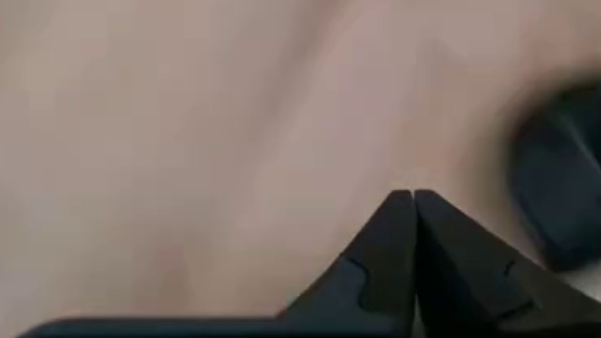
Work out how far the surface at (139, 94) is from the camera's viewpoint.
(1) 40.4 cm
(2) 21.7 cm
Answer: 2
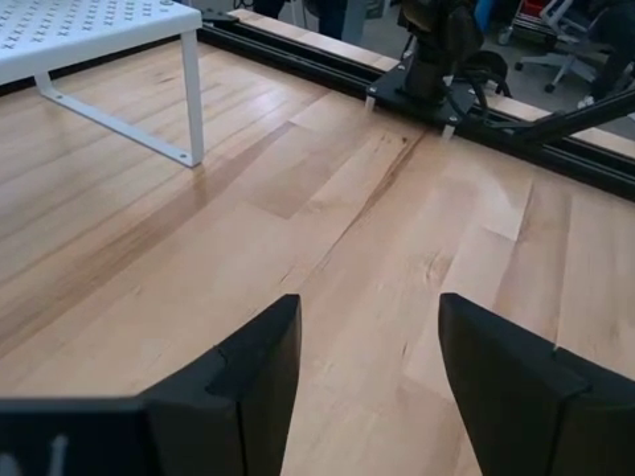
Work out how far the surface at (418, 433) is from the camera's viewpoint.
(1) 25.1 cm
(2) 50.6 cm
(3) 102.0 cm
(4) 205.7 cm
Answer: 1
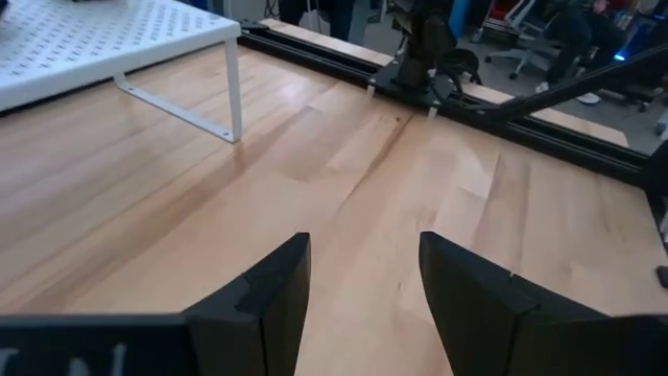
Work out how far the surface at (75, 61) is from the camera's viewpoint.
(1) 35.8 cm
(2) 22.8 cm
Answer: 2
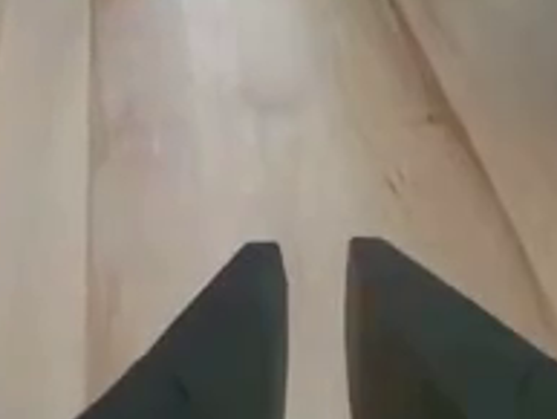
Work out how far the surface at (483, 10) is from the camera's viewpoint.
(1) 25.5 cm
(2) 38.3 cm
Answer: 2
